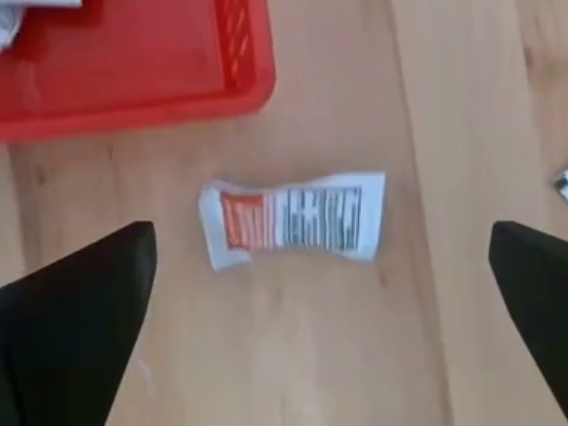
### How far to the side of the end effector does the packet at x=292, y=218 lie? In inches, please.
0.3 left

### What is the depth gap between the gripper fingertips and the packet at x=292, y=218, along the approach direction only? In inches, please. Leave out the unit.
1.9

